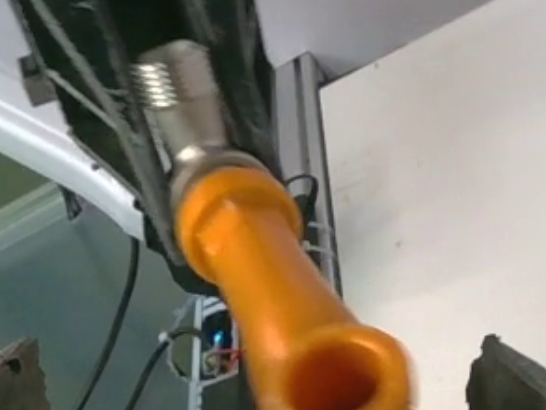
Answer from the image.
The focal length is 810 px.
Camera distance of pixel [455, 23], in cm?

It's 72.5 cm away.

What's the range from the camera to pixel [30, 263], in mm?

The camera is 872 mm from pixel [30, 263].

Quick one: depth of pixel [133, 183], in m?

0.230 m, roughly.

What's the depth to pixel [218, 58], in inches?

The camera is 8.1 in from pixel [218, 58].

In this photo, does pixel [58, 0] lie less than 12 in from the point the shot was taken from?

yes

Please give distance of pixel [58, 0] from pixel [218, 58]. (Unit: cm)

Roughly 4.3 cm.

